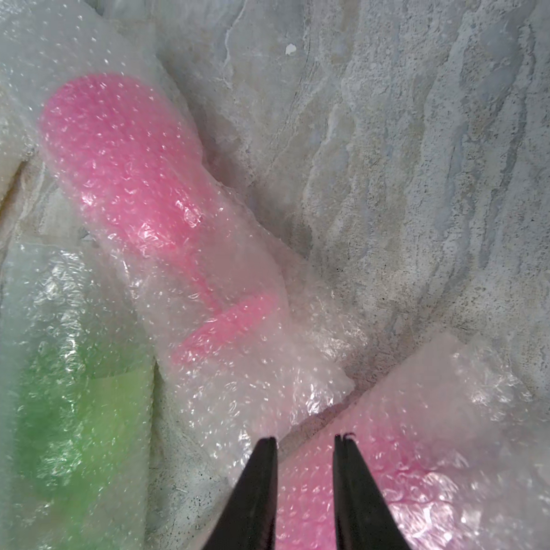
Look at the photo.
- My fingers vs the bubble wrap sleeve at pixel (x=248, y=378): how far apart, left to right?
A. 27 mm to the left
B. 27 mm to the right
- A. 27 mm to the left
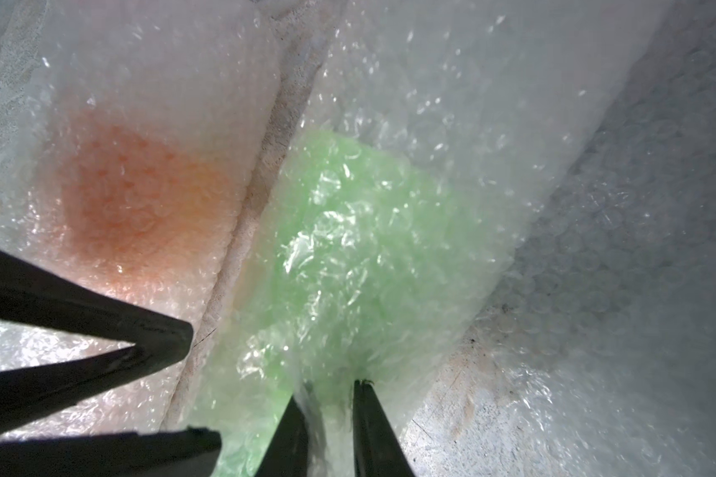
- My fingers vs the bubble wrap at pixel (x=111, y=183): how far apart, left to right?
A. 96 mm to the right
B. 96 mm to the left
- B. 96 mm to the left
